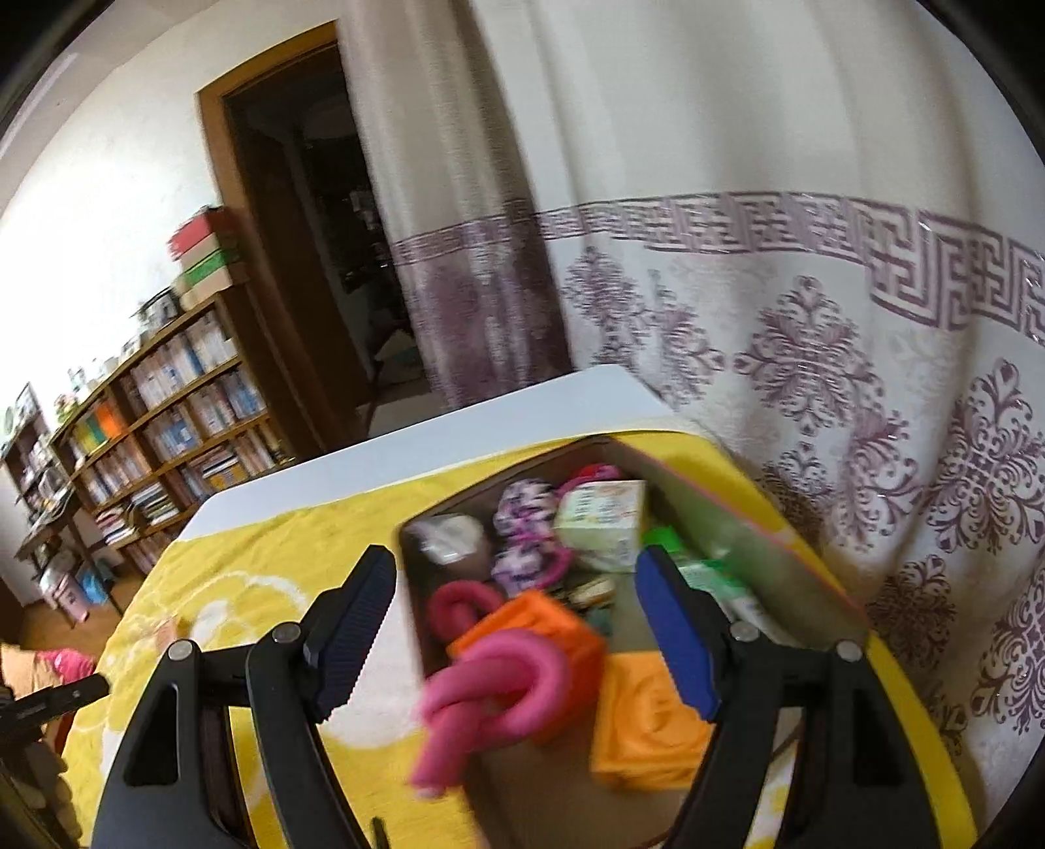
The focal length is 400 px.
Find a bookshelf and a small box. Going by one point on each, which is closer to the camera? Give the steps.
Bookshelf: pixel (197, 416), depth ≈ 130.4 cm
Small box: pixel (600, 517), depth ≈ 23.5 cm
Depths: 23.5 < 130.4
Closer: small box
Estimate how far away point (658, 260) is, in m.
0.311
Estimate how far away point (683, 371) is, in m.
0.353
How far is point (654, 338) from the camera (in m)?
0.439
